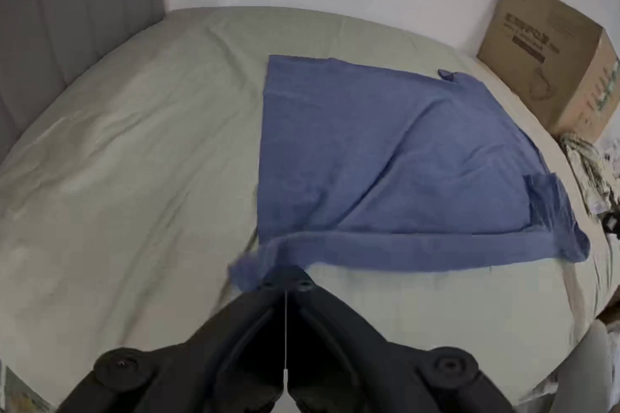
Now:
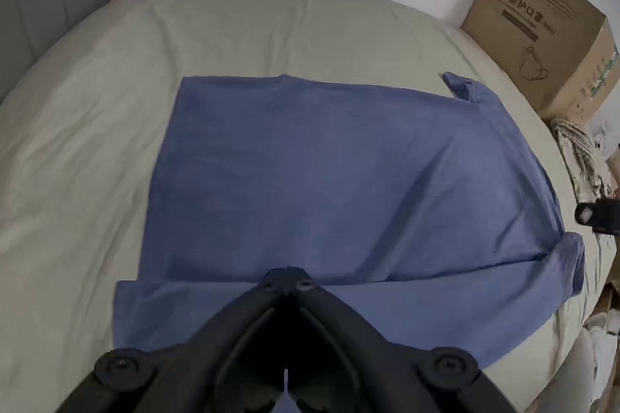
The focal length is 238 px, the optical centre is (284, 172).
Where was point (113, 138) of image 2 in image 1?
[193, 116]
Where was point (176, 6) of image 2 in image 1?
[229, 28]
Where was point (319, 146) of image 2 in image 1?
[355, 134]
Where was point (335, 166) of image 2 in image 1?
[368, 148]
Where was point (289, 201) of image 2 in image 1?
[335, 166]
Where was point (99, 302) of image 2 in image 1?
[177, 228]
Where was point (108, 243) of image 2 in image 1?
[191, 184]
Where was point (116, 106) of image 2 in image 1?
[192, 95]
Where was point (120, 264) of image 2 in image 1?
[201, 199]
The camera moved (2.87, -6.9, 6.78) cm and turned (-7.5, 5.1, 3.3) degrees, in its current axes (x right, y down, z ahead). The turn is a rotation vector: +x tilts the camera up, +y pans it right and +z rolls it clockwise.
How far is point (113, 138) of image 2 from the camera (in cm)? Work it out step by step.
In image 1: (193, 116)
Lens distortion: too large to triangulate
Depth by eye ≈ 21.2 cm
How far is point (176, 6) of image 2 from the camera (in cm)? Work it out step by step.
In image 1: (229, 28)
Lens distortion: too large to triangulate
Depth by eye ≈ 43.0 cm
